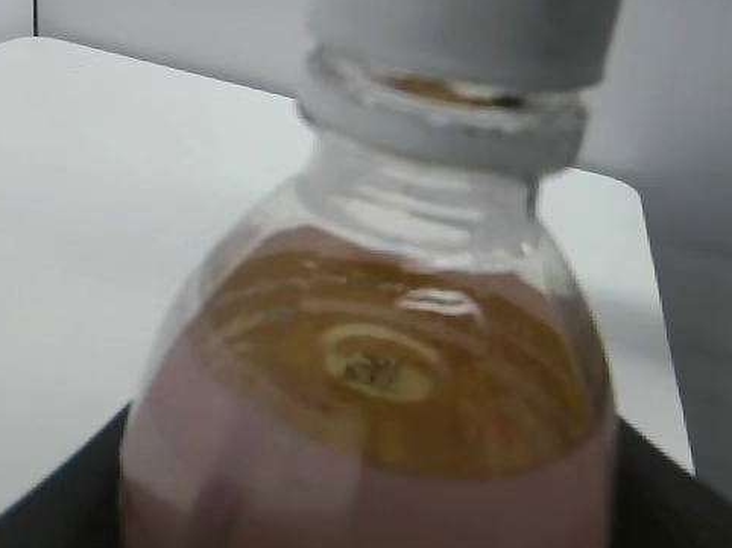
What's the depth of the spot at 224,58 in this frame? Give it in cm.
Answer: Approximately 67.5 centimeters.
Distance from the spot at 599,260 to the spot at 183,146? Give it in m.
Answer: Approximately 0.300 meters.
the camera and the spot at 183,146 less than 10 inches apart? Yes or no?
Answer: No.
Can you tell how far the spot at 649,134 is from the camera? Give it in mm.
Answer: Approximately 568 millimeters.
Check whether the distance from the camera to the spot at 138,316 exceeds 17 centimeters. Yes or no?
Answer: Yes.
